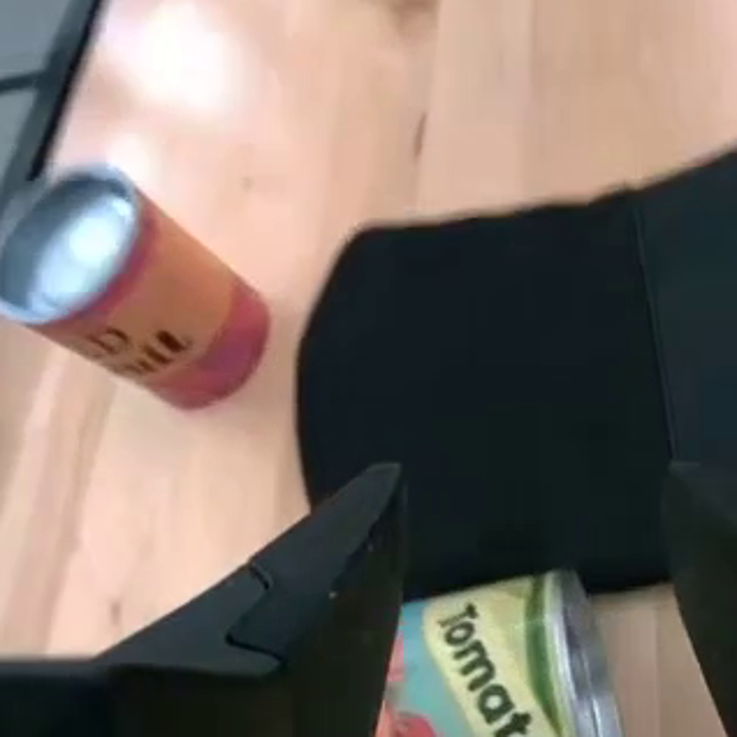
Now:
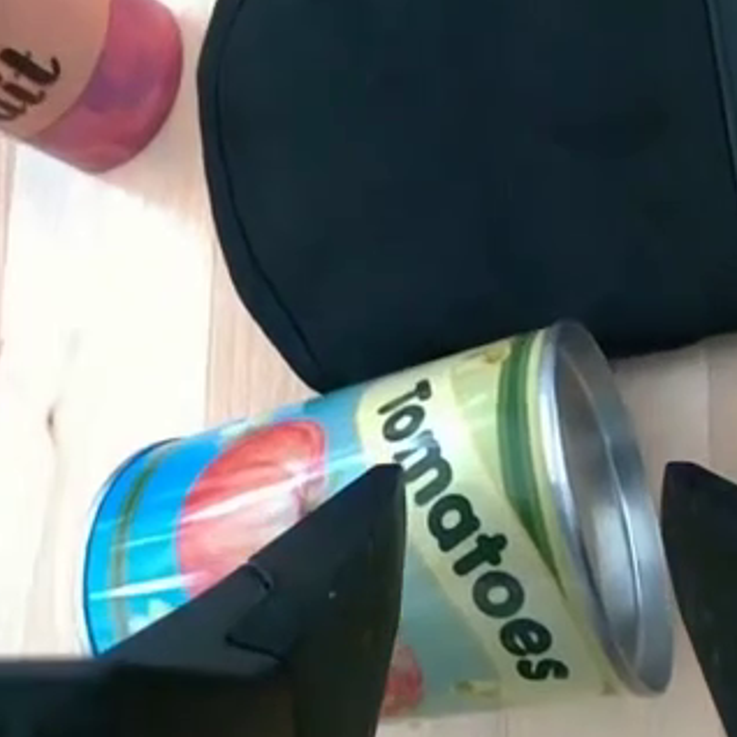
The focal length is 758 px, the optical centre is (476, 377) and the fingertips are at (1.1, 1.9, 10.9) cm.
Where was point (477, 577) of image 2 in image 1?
out of view
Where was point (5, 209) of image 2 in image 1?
[99, 427]
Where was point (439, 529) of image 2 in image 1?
[485, 708]
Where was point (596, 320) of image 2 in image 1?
[581, 569]
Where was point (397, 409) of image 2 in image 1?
[454, 623]
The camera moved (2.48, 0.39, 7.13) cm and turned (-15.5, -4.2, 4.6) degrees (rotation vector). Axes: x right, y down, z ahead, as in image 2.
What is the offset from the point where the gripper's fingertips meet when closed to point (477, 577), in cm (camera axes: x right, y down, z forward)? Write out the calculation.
Same point in image 1: out of view, so can't triangulate
Estimated depth ≈ 11.1 cm
Right of the camera = (x - centre x) * depth / focal length = (477 - 476) * 11.1 / 758 = 0.0 cm
Down from the camera = (y - centre y) * depth / focal length = (577 - 377) * 11.1 / 758 = 2.9 cm
From the fingertips = (right, down, depth) - fingertips = (0.0, 2.9, 11.1) - (1.1, 1.9, 10.9) = (-1.1, 1.0, 0.2) cm
Would the fingertips close on that exact spot? maybe
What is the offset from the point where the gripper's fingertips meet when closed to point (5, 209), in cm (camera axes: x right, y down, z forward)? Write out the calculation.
Same point in image 1: (99, 427)
Lens distortion: small
Corrected for the turn = (99, 427) rotated by (15.5, 4.2, -4.6) degrees = (159, 249)
Parallax in x = 159 - 5 = 154 px
Pixels from centre = 159 - 476 = -317 px
Depth = (focal length * move right - pixels from centre * move ahead) / parallax = (758 * 2.48 - (-317) * 7.13) / 154 = (1879.84 - (-2260.21)) / 154 = 4140.05 / 154 = 26.9 cm
Right of the camera ≈ -16.9 cm
Down from the camera ≈ -6.0 cm
From the fingertips = (right, down, depth) - fingertips = (-16.9, -6.0, 26.9) - (1.1, 1.9, 10.9) = (-18.0, -7.9, 16.0) cm
Would the fingertips close on that exact spot? no
